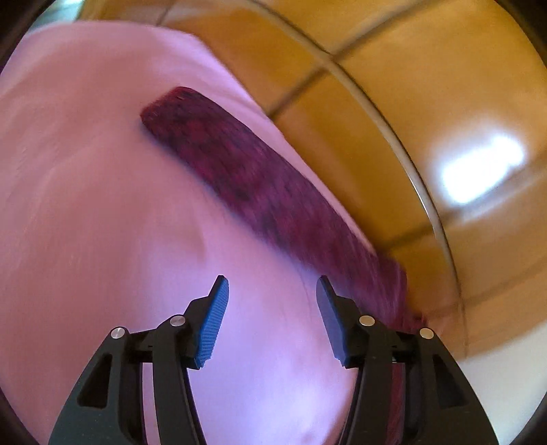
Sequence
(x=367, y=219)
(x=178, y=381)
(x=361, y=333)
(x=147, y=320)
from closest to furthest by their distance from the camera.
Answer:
(x=178, y=381), (x=361, y=333), (x=147, y=320), (x=367, y=219)

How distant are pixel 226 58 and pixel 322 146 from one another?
0.872 ft

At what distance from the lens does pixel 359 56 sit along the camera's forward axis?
24.0 cm

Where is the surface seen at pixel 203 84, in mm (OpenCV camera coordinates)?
(-103, -210, 242)

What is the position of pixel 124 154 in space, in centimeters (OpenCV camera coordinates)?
(-12.5, -6.2, 13.5)

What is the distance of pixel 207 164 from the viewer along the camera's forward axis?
0.596ft

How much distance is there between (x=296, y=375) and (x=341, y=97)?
0.402m

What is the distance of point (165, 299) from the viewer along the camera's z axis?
0.123 metres

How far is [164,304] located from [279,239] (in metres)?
0.126

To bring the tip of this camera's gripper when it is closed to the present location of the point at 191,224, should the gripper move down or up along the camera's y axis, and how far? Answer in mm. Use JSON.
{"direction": "up", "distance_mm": 38}

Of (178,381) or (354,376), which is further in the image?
(354,376)

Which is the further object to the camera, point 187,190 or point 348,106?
point 348,106

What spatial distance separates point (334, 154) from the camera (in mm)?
368

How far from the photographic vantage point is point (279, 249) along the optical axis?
0.698ft

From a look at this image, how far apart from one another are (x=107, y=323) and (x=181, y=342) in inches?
2.87

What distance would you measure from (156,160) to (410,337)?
211mm

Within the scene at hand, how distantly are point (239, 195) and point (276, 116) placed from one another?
248 mm

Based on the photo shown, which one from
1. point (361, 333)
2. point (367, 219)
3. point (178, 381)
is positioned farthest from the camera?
point (367, 219)

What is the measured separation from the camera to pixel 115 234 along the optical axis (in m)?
0.114

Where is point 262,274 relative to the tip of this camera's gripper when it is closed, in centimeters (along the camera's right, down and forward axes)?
(-1.0, 0.6, 5.6)

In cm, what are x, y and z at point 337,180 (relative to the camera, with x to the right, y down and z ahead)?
(12.5, -9.5, 39.5)

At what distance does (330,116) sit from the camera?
0.328 meters

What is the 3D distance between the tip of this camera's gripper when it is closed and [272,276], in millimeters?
63

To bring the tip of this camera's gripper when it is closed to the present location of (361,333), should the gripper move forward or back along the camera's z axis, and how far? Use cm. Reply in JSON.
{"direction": "back", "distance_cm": 6.0}

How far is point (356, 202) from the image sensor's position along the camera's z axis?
40.8cm

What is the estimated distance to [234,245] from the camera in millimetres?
178

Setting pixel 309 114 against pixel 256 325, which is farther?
pixel 309 114
